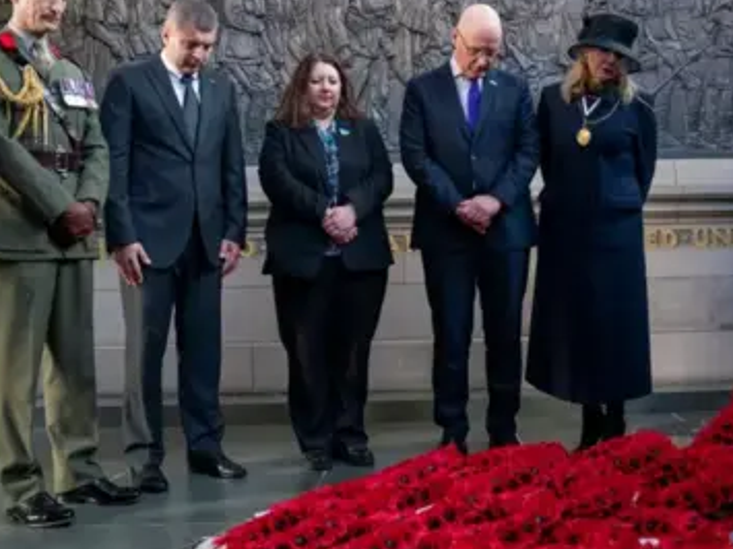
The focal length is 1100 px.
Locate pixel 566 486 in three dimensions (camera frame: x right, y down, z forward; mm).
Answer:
(548, 580, 3000)

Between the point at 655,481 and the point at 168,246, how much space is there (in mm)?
2030

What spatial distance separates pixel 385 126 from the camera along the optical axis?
6127 mm

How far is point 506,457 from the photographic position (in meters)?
3.44

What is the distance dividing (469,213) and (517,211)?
0.23 m

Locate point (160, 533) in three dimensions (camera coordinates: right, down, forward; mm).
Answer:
(-602, 761, 3340)

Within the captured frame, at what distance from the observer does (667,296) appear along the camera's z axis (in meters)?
5.89

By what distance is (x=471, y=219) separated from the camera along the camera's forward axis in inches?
167

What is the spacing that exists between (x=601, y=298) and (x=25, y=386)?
2053 millimetres

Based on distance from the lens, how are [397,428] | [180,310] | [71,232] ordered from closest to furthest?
1. [71,232]
2. [180,310]
3. [397,428]

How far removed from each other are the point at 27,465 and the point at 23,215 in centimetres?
78

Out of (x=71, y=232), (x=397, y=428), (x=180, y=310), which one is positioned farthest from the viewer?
(x=397, y=428)

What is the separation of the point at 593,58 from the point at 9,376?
2.40 metres

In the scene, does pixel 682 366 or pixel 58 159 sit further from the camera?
pixel 682 366

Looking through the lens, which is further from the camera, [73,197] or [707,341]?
[707,341]

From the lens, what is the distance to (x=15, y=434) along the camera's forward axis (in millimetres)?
3542

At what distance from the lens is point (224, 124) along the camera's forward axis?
171 inches

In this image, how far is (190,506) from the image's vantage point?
12.3ft

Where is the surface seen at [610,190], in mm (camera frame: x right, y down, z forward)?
(936, -321, 4172)

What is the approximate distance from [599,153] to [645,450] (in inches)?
54.4

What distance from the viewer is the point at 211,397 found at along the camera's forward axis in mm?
4298

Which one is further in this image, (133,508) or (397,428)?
(397,428)

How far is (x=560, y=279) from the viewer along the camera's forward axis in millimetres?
4246
